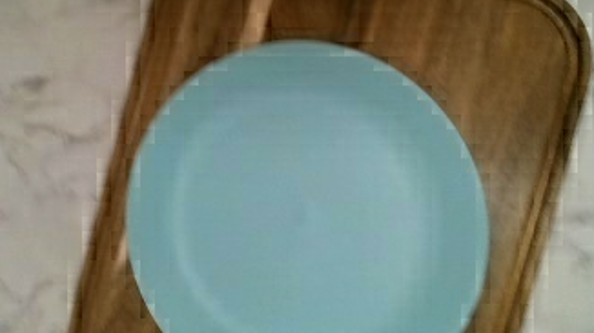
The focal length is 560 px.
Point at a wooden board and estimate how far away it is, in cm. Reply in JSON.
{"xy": [478, 33], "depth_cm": 39.5}
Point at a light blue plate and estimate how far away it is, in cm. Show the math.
Pixel: (307, 224)
Opposite edges: (130, 194), (483, 194)
Size in the image = 483 - 130 = 353 px
Actual size ≈ 25.0 cm
Distance from the camera = focal length · actual size / size in the image = 560 · 25.0 / 353 = 39.7 cm
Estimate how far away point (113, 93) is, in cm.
45.9
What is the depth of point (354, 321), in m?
0.405
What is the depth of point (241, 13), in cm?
42.7
